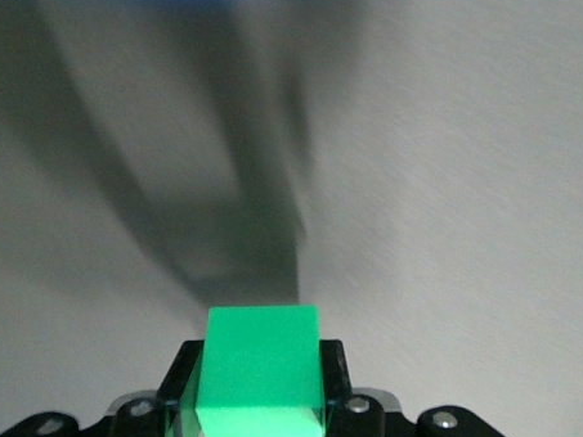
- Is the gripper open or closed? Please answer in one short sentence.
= The gripper is closed around a green block.
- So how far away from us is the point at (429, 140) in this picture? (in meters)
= 0.135
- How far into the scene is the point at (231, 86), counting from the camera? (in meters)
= 0.123
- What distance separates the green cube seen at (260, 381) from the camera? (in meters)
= 0.137
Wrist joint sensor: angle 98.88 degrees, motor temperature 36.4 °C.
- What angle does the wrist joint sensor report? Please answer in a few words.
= 98.88 degrees
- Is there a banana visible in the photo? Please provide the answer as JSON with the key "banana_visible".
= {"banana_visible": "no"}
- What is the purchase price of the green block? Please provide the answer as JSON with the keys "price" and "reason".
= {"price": null, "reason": "The price cannot be determined from the photo."}
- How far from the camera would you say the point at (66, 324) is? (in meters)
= 0.187
